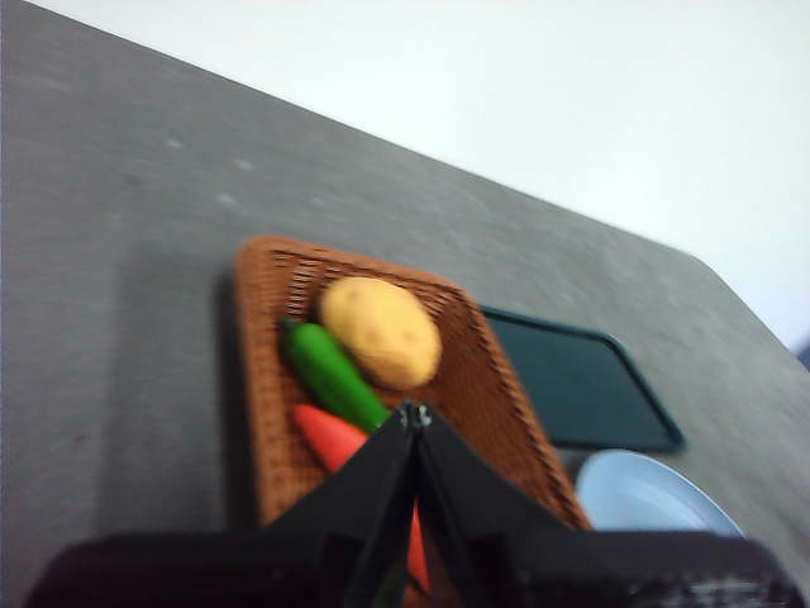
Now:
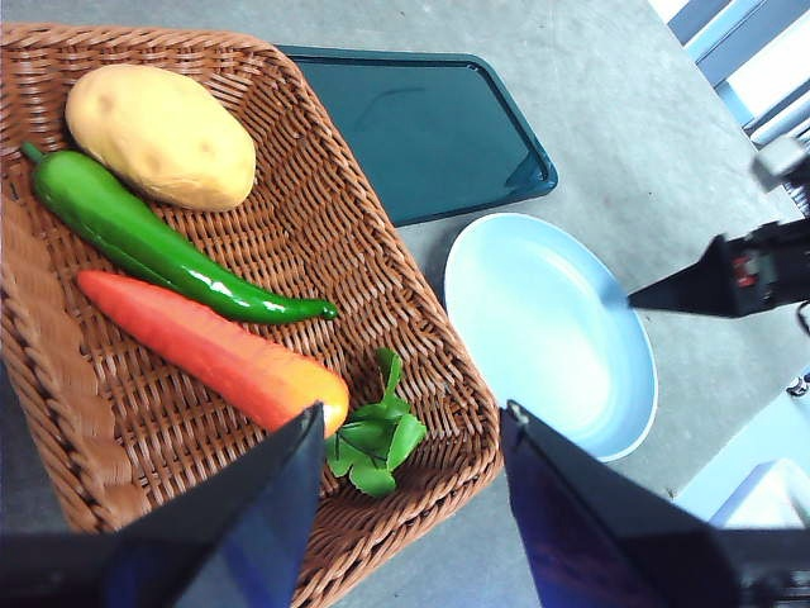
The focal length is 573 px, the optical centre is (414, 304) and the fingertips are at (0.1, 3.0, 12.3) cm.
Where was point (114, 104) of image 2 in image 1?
[359, 296]
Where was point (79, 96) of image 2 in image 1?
[333, 290]
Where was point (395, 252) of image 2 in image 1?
[539, 444]
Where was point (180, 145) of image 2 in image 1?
[393, 329]
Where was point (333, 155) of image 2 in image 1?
[494, 363]
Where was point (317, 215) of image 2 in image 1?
[476, 407]
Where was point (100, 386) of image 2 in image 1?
[295, 491]
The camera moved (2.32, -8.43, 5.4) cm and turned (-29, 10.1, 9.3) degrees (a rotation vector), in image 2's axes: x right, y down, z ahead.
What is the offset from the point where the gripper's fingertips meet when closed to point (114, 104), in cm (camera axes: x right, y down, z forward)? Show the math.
Same point in image 1: (359, 296)
Lens distortion: small
Corrected for the turn = (359, 296) rotated by (29, -10.1, -9.3) degrees = (208, -9)
Parallax in y = -9 - 104 = -113 px
Pixels from centre = -9 - 304 = -313 px
Depth = (focal length · move down - pixels from centre · move ahead) / parallax = (573 · (-8.43) - (-313) · 5.4) / (-113) = (-4830.39 - (-1690.2)) / (-113) = -3140.19 / (-113) = 27.8 cm
Right of the camera ≈ -14.4 cm
Down from the camera ≈ -9.6 cm
From the fingertips = (right, down, depth) - fingertips = (-14.4, -9.6, 27.8) - (0.1, 3.0, 12.3) = (-14.5, -12.6, 15.5) cm
Would closing now pinch that exact spot? no
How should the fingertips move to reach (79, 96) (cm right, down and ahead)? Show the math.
Same point in image 1: (333, 290)
Lens distortion: small
Corrected for the turn = (333, 290) rotated by (29, -10.1, -9.3) degrees = (174, -13)
Parallax in y = -13 - 96 = -109 px
Pixels from centre = -13 - 304 = -317 px
Depth = (focal length · move down - pixels from centre · move ahead) / parallax = (573 · (-8.43) - (-317) · 5.4) / (-109) = (-4830.39 - (-1711.8)) / (-109) = -3118.59 / (-109) = 28.6 cm
Right of the camera = (x - centre x) · depth / focal length = (79 - 414) · 28.6 / 573 = -16.7 cm
Down from the camera = (y - centre y) · depth / focal length = (96 - 304) · 28.6 / 573 = -10.4 cm
From the fingertips = (right, down, depth) - fingertips = (-16.7, -10.4, 28.6) - (0.1, 3.0, 12.3) = (-16.8, -13.4, 16.3) cm
Would closing now pinch that exact spot? no
